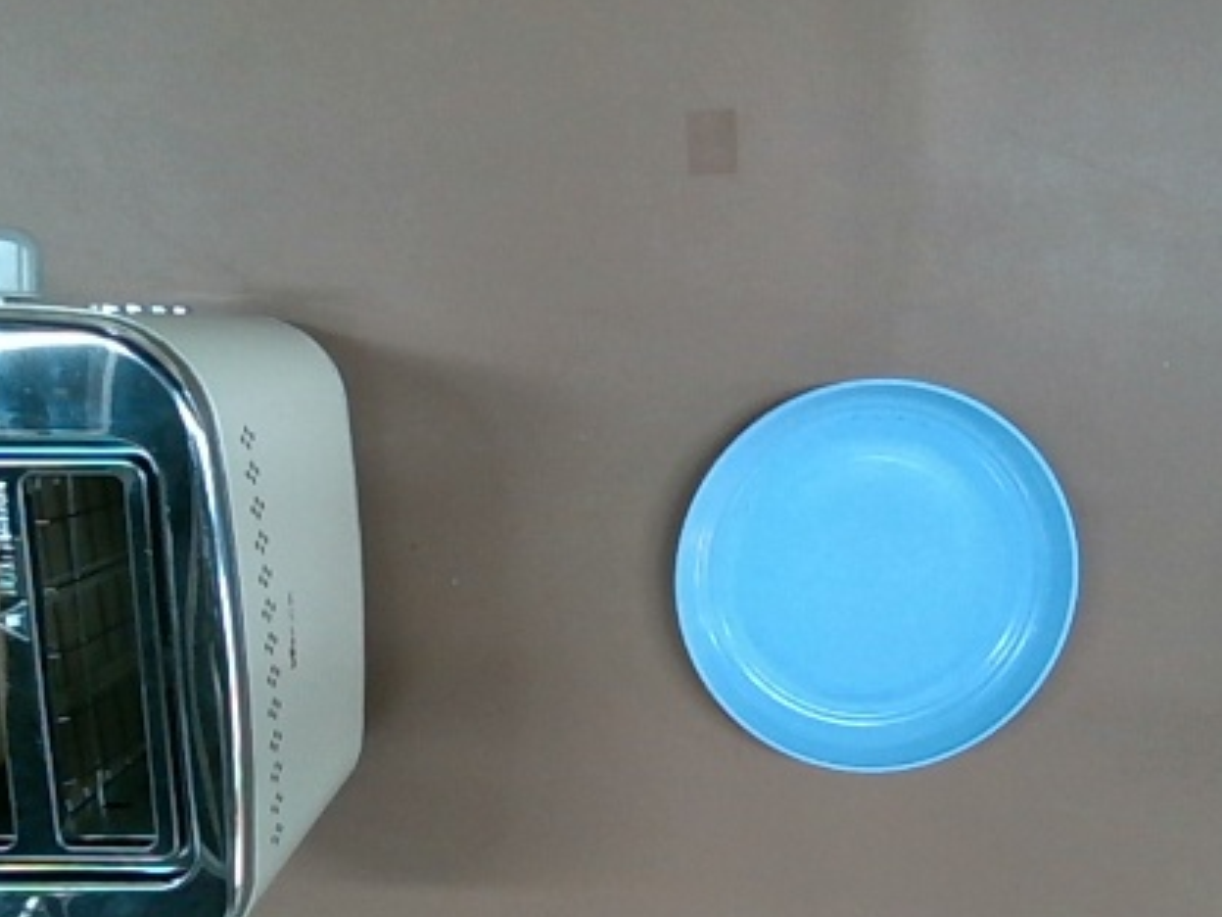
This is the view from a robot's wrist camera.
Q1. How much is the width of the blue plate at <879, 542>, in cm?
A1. 19.9 cm

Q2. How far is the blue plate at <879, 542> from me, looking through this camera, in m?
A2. 0.573 m

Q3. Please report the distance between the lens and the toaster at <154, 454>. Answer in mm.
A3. 387 mm

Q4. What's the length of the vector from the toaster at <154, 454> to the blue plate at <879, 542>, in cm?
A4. 33.7 cm

